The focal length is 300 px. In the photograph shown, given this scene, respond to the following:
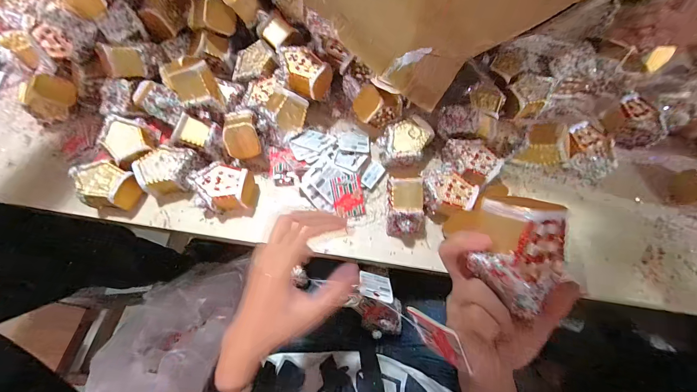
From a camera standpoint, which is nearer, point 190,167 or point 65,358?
point 190,167

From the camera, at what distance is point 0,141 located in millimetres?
475

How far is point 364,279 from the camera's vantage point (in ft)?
1.36

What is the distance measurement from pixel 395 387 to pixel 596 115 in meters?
0.55

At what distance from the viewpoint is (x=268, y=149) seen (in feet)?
1.51

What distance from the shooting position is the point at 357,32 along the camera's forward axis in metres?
0.37

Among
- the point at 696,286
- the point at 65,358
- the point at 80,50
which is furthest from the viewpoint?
the point at 65,358

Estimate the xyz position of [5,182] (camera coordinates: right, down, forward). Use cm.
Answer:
(-52.6, -2.1, 45.3)

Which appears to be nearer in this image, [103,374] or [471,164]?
[471,164]

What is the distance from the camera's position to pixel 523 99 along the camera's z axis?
47.7 centimetres

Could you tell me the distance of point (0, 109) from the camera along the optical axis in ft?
1.65

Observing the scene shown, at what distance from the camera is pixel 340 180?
418 millimetres

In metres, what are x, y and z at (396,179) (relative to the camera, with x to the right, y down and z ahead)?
(0.061, -0.021, 0.381)

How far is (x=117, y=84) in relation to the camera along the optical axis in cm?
44.1

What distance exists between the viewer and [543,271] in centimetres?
21.4

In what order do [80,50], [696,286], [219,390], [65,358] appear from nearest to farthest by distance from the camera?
[219,390] → [696,286] → [80,50] → [65,358]

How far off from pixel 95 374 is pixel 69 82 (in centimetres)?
58.4

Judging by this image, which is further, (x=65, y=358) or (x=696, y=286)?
(x=65, y=358)

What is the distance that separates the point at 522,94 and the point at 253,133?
42.7cm

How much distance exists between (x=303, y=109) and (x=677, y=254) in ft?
1.89

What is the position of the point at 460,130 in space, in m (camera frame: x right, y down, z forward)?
(0.166, -0.097, 0.437)

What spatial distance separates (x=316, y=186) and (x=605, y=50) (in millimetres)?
547

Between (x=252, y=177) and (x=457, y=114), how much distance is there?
0.32 m
